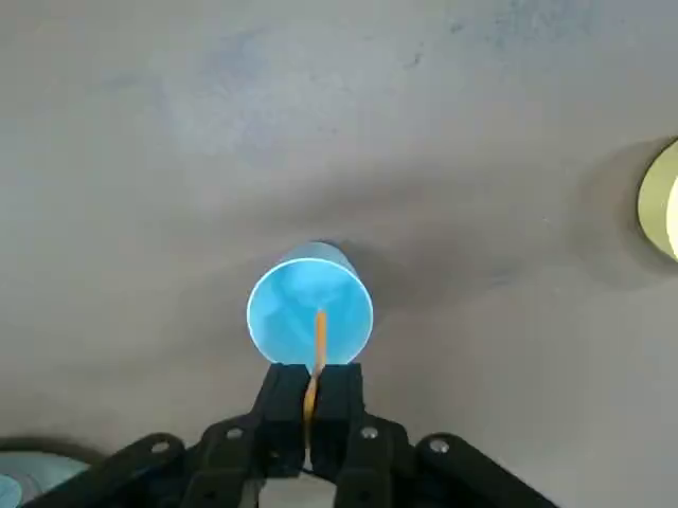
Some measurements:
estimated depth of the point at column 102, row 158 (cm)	29
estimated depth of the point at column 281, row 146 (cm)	30
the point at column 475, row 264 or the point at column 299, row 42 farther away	point at column 475, row 264
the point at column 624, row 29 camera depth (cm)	28
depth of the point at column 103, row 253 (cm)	31
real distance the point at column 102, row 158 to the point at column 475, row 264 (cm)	29
